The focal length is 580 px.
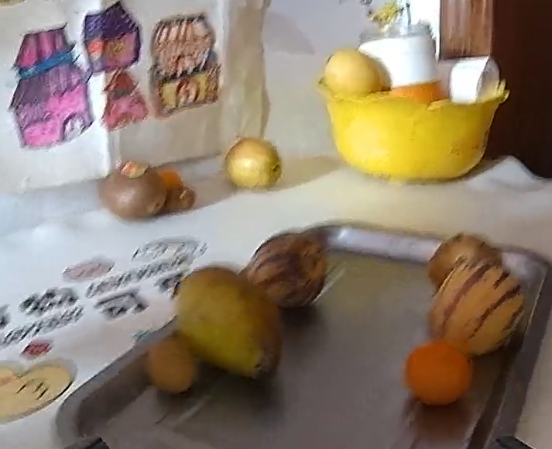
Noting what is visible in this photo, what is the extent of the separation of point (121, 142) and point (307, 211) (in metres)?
0.194

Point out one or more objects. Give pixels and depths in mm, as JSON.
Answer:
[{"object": "yellow bowl", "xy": [405, 136], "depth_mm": 555}, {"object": "small brown fruit", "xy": [173, 365], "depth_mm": 289}, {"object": "yellow fruit", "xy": [254, 164], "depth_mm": 576}, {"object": "kiwi", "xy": [134, 192], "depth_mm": 514}, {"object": "yellow-green mango", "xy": [227, 320], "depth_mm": 288}]

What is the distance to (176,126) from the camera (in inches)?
23.12

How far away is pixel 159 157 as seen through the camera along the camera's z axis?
58.5 cm

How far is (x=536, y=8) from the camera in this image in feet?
2.218

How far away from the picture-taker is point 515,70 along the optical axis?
0.683m

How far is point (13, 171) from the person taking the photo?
1.630 feet

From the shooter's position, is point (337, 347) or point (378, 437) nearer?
point (378, 437)

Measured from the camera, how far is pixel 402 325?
1.138 feet

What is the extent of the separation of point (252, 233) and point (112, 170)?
0.164 meters

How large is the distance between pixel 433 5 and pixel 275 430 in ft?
1.920

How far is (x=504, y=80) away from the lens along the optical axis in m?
0.671

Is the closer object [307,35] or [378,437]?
[378,437]

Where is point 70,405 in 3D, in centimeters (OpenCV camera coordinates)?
(-10.4, 8.8, 26.7)

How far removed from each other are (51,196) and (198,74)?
0.193 m

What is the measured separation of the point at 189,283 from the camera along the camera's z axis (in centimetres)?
31.0

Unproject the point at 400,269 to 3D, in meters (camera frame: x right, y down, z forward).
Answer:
(0.091, 0.032, 0.415)
